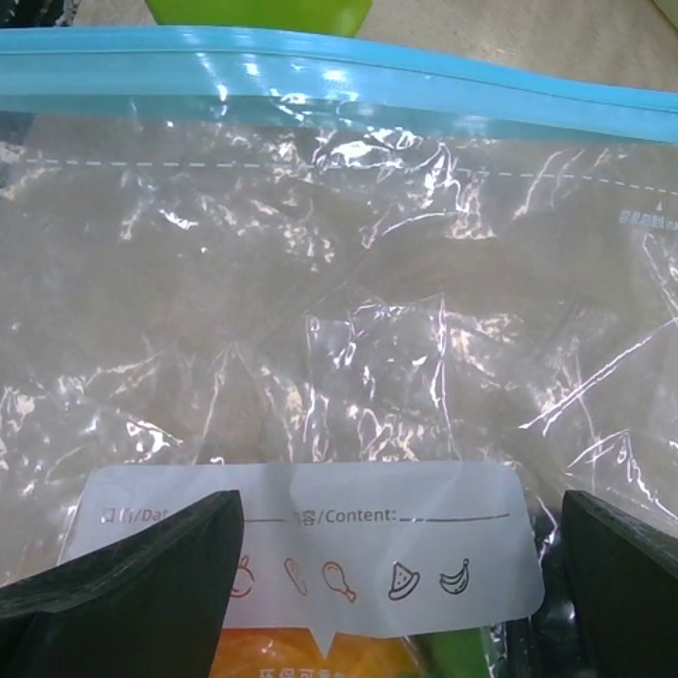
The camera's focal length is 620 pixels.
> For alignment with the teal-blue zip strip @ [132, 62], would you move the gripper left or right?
left
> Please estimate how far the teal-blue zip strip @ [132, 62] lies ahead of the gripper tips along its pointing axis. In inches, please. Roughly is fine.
3 in
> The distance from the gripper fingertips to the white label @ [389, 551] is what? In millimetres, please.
13 mm
